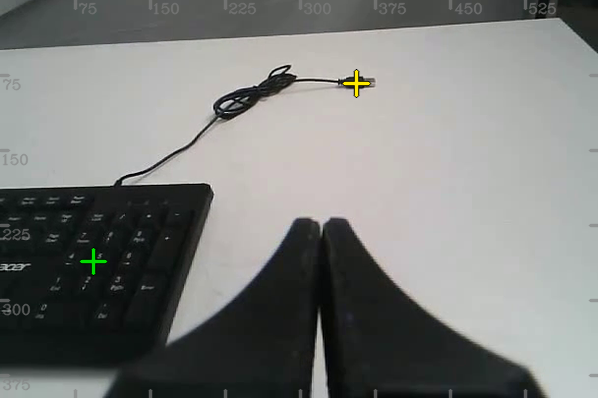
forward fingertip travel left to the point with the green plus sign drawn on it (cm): 15.4
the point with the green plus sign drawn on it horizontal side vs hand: left
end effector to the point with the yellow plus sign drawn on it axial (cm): 39.1
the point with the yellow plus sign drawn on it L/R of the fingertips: right
